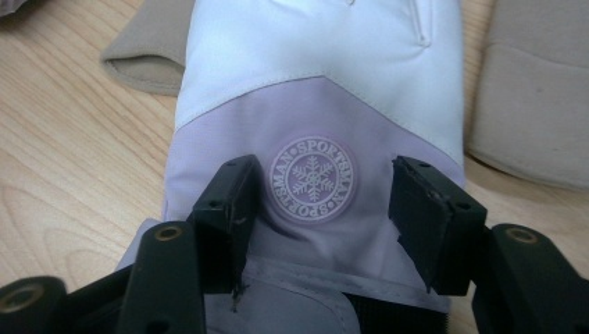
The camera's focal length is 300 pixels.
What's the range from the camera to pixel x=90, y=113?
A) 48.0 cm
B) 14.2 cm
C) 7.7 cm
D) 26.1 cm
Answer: B
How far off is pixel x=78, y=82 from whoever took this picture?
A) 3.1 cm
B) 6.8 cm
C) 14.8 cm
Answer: C
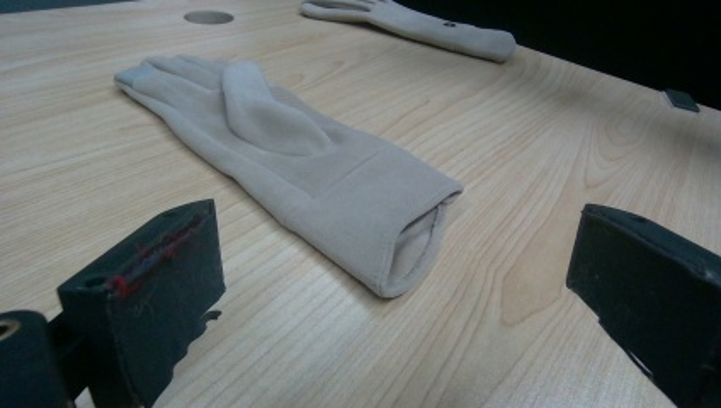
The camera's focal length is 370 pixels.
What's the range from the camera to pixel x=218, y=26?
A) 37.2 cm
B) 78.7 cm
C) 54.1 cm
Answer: A
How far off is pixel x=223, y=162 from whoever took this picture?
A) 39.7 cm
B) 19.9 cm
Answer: B
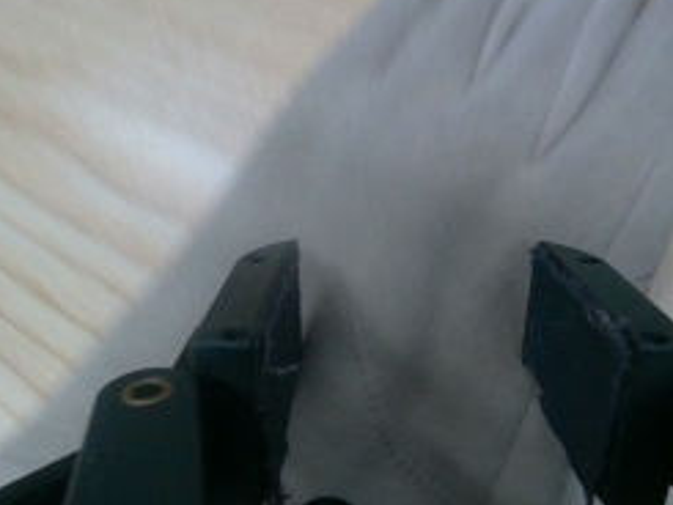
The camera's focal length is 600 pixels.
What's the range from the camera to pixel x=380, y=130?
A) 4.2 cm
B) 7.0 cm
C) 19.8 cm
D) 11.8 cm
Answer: D
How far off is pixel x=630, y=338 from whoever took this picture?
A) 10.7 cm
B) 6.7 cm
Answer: B
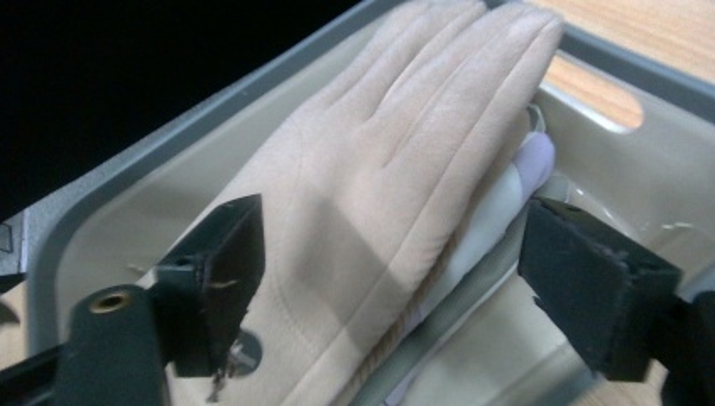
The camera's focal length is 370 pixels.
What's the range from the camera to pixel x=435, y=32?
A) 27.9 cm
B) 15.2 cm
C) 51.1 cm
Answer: B
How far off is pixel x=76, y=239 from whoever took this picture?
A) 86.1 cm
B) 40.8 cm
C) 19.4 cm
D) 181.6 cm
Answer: C
